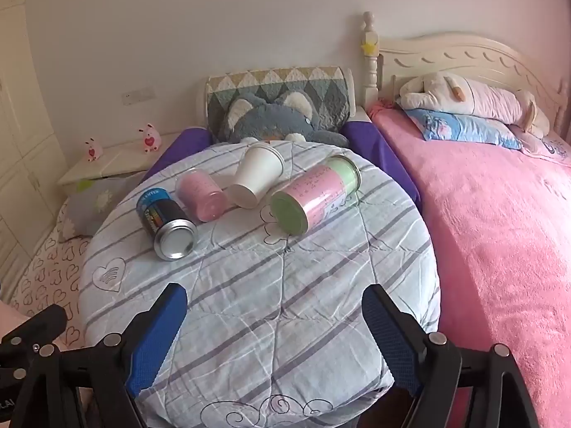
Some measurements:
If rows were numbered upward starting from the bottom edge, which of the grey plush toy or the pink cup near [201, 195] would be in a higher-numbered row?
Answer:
The grey plush toy
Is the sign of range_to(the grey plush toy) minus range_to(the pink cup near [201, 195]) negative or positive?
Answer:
Positive
